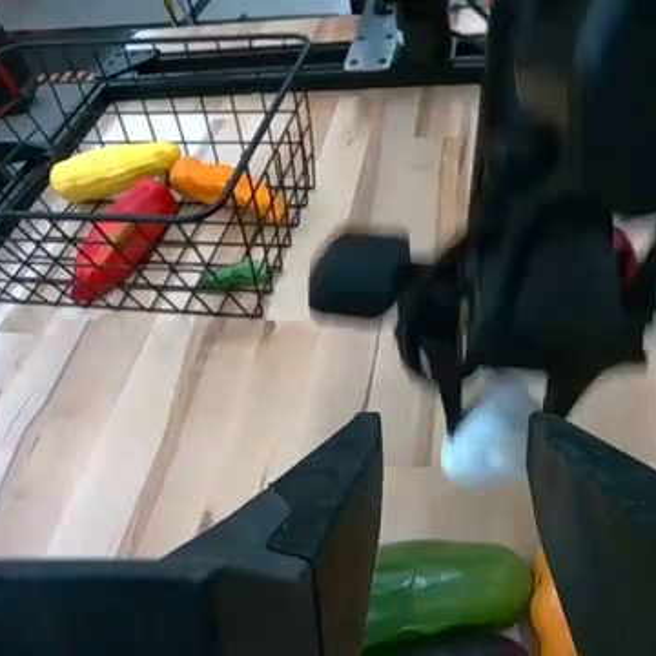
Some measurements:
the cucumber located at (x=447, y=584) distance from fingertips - 19 cm
